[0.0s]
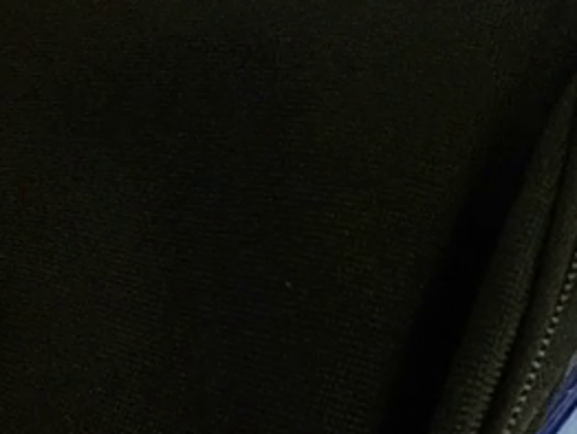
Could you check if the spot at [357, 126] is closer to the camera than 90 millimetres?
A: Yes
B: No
B
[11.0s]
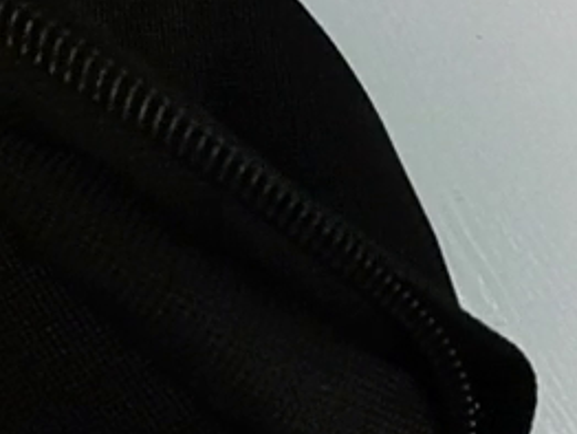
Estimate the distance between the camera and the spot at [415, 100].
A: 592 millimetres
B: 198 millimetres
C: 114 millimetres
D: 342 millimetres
B
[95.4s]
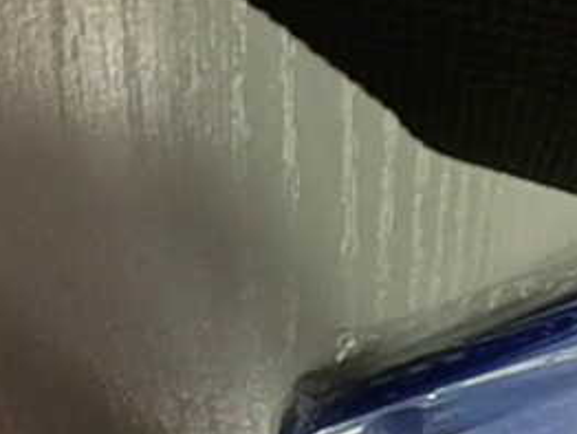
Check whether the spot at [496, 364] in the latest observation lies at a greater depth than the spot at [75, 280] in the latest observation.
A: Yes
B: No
A
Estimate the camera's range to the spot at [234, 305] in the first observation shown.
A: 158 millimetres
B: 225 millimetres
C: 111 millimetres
A
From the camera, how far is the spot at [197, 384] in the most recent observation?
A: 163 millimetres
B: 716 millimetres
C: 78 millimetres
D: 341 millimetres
C
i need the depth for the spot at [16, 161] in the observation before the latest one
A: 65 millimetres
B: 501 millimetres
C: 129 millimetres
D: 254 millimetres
C
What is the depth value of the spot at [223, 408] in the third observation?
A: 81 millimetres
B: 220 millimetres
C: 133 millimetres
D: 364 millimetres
A
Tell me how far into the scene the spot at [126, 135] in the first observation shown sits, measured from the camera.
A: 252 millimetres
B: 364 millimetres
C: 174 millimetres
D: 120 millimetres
C
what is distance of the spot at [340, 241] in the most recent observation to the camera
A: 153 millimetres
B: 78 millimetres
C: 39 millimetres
B
